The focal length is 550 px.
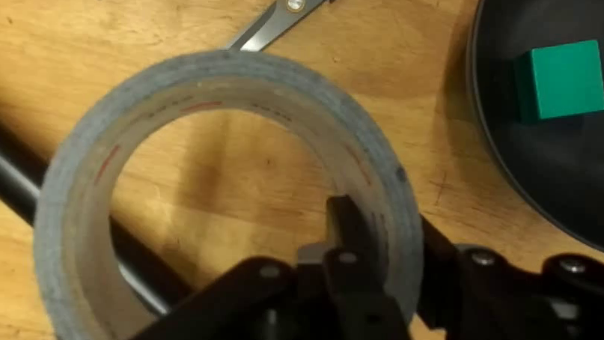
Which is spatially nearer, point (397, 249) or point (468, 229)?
point (397, 249)

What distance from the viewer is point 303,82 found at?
147 millimetres

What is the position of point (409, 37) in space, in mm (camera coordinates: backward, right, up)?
(-291, 56, 70)

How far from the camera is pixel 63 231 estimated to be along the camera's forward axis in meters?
0.14

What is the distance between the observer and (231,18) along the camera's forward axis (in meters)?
0.29

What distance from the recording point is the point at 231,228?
0.957ft

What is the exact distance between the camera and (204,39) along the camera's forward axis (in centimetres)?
28.5

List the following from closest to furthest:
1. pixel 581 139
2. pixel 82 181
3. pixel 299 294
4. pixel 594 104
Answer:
pixel 299 294 < pixel 82 181 < pixel 594 104 < pixel 581 139

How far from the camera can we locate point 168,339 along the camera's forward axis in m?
0.10

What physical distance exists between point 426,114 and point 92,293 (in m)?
0.20

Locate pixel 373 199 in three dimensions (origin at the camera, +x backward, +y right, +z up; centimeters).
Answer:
(-15.8, 2.0, -0.8)

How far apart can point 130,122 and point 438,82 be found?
19.0cm

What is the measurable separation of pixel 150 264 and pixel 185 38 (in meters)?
0.12

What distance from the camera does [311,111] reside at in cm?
15.8

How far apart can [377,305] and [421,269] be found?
0.05 metres

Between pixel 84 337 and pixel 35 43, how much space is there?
0.657 feet

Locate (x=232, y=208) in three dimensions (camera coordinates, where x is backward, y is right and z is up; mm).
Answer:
(-291, -37, -21)

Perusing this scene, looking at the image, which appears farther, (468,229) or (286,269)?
(468,229)

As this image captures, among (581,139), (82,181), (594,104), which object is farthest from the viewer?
(581,139)

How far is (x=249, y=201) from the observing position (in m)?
0.29

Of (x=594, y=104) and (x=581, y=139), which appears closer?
(x=594, y=104)

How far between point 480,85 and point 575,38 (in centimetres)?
5.6

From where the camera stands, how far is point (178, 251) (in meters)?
0.29
